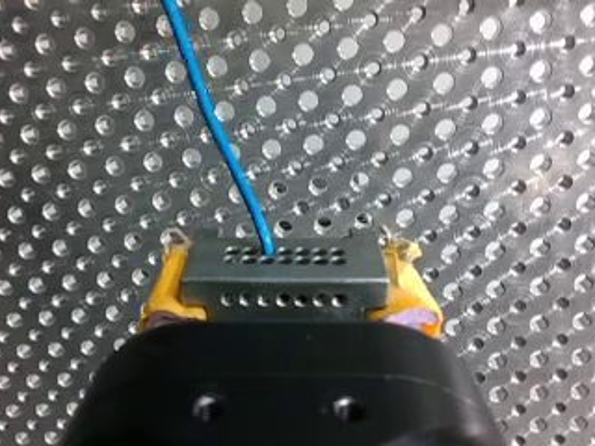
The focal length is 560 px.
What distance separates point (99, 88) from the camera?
0.267 meters

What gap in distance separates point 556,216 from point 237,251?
195mm

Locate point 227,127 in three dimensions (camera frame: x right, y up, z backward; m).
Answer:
(-0.033, 0.045, -0.267)

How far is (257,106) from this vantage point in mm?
262

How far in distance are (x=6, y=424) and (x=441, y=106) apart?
31.4cm

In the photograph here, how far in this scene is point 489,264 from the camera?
0.275 metres

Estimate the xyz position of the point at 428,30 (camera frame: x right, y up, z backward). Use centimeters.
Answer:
(5.6, 8.3, -24.6)

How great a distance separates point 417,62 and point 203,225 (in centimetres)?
12.8

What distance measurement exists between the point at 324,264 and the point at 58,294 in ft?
0.762

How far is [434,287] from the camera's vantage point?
28.1 cm

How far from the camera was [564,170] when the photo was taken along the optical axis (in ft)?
0.844

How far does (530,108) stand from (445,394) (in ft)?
0.679

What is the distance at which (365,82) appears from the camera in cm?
25.4

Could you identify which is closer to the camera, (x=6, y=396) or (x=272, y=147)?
(x=272, y=147)

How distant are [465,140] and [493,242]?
5.2cm

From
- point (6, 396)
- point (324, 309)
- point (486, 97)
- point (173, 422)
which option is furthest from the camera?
point (6, 396)

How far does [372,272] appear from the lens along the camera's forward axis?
0.381ft

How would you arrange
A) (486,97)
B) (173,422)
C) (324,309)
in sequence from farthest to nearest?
(486,97), (324,309), (173,422)

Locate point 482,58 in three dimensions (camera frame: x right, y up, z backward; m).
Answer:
(0.080, 0.071, -0.247)

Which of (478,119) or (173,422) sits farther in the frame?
(478,119)

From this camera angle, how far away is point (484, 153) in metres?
0.258

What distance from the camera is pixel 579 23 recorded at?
0.239 meters

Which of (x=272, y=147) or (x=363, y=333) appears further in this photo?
(x=272, y=147)
